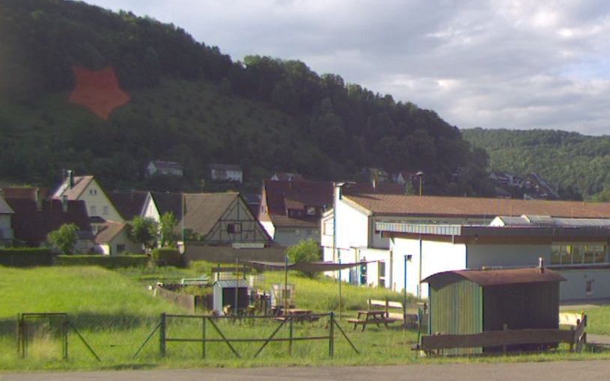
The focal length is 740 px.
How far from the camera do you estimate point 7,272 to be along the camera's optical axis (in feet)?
202

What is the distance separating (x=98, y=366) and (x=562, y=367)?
7839mm

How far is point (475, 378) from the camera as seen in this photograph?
33.4 feet

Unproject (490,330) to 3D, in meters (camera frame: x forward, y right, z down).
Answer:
(16.44, 4.25, 3.08)

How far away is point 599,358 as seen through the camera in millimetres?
12659

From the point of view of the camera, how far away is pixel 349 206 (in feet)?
225

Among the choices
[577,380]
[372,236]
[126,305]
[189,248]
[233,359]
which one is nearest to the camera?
[577,380]

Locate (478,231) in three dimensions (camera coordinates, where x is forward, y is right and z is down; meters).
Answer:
(48.28, 11.53, 2.56)

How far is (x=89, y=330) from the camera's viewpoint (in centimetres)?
2438

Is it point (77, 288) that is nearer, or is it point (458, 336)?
point (458, 336)

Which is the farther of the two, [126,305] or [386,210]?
[386,210]

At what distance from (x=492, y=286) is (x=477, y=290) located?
482 millimetres

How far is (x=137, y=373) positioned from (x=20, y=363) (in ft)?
14.4

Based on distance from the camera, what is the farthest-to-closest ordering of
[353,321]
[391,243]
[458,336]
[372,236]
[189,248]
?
[189,248], [372,236], [391,243], [353,321], [458,336]

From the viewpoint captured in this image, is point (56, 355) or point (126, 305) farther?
point (126, 305)

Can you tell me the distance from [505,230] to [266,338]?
111 feet

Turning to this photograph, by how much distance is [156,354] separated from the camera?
52.6ft

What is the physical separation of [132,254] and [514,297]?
6555 cm

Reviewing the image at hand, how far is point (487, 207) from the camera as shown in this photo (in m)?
68.5

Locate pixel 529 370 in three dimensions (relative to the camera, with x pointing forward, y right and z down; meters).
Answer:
(10.99, 3.49, 2.68)

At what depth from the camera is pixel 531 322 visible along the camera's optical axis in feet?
58.6

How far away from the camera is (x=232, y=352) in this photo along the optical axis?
16.6 metres

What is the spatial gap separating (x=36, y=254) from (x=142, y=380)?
222ft
